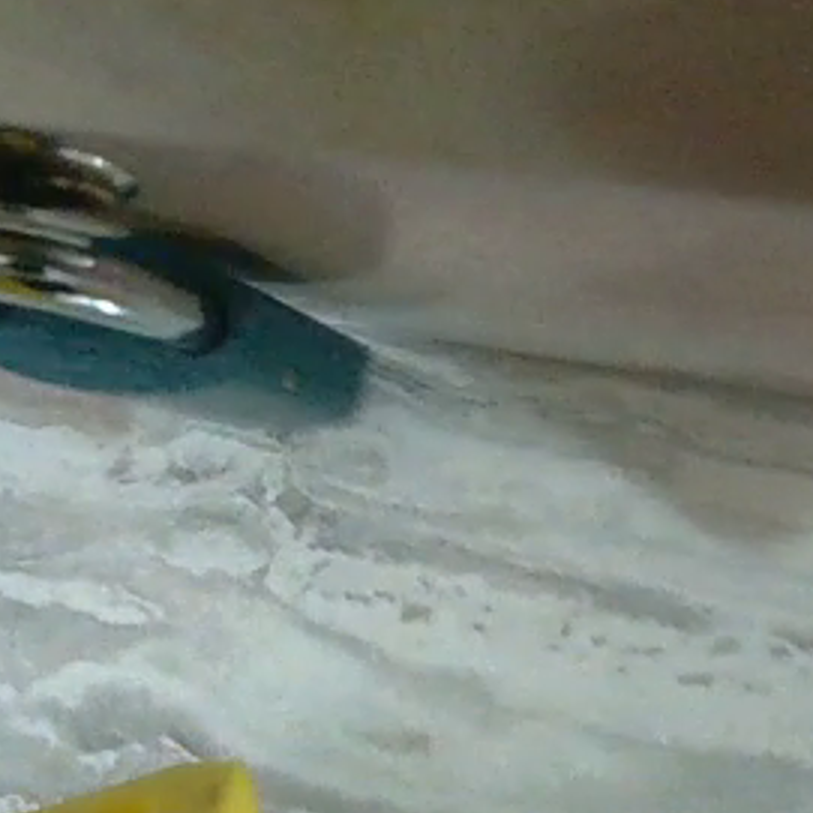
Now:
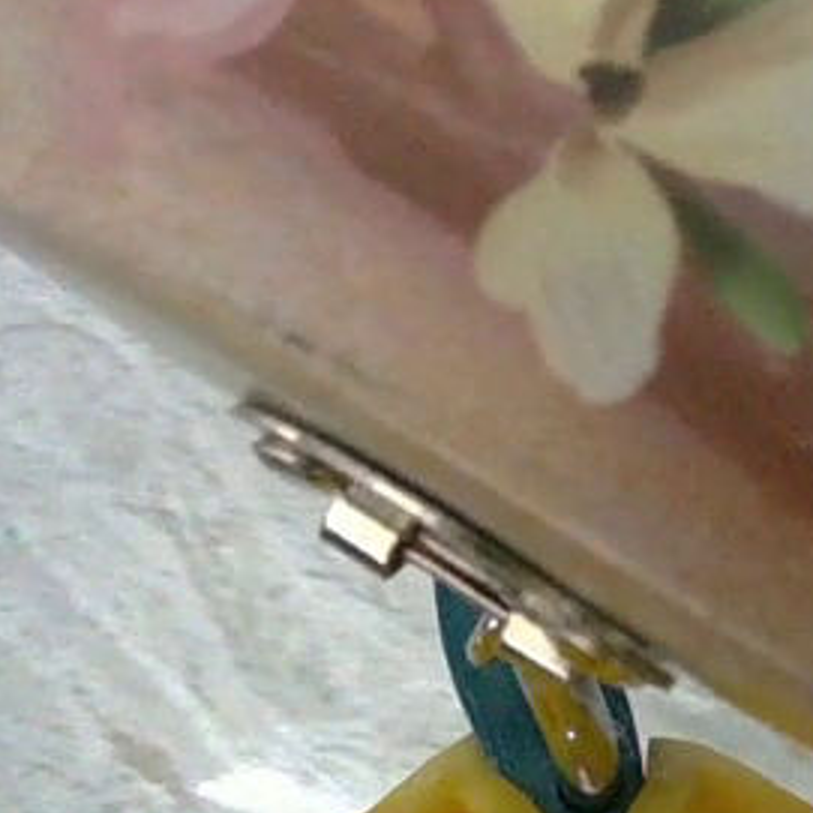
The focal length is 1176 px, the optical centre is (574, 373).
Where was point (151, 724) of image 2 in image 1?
out of view
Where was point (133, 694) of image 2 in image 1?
out of view
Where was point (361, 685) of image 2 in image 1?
out of view
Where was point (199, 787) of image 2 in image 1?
out of view
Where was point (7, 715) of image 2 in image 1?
out of view
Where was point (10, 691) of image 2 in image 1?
out of view
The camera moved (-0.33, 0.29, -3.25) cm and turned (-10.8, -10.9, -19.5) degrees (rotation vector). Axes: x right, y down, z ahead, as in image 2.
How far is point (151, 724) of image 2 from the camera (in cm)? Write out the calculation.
Same point in image 1: out of view, so can't triangulate
Estimated depth ≈ 16.6 cm
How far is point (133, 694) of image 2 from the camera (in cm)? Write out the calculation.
Same point in image 1: out of view, so can't triangulate
Estimated depth ≈ 16.7 cm
